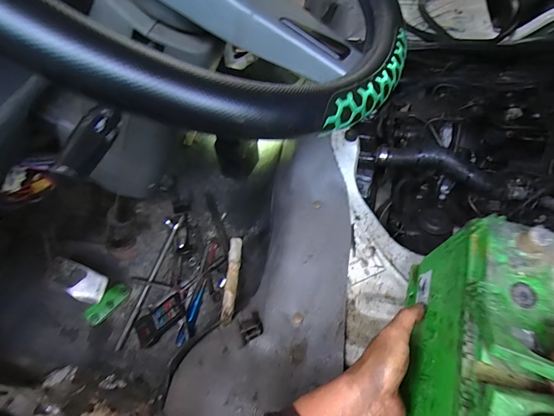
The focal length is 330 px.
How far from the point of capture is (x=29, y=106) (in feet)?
1.265

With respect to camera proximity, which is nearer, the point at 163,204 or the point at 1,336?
the point at 1,336

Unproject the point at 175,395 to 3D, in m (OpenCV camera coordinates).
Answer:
(-0.169, 0.311, 0.542)

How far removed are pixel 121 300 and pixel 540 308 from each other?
771 millimetres

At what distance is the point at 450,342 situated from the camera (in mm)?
322

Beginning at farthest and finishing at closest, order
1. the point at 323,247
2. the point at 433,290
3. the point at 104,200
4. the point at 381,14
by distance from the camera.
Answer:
1. the point at 104,200
2. the point at 323,247
3. the point at 433,290
4. the point at 381,14

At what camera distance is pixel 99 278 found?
66.2 centimetres

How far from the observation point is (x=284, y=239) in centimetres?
64.6

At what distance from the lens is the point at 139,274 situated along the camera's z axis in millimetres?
791

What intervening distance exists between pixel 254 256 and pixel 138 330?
0.307 meters

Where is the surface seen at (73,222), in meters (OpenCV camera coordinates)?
(-0.477, 0.034, 0.763)

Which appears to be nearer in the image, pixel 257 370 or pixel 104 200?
pixel 257 370

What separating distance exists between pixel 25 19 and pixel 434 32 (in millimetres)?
1085

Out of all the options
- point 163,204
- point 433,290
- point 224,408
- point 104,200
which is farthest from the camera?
point 163,204

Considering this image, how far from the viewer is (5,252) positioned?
0.653 metres

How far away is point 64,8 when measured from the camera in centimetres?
15.3

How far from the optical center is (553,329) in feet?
0.913

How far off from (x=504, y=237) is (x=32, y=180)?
0.646 m

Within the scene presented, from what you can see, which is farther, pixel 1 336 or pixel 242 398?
pixel 1 336

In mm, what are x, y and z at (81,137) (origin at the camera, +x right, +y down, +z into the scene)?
(-122, -44, 204)

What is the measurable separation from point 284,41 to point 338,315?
43.0cm

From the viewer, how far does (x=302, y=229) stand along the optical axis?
63.3 centimetres

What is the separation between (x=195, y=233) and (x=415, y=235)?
54.2 cm
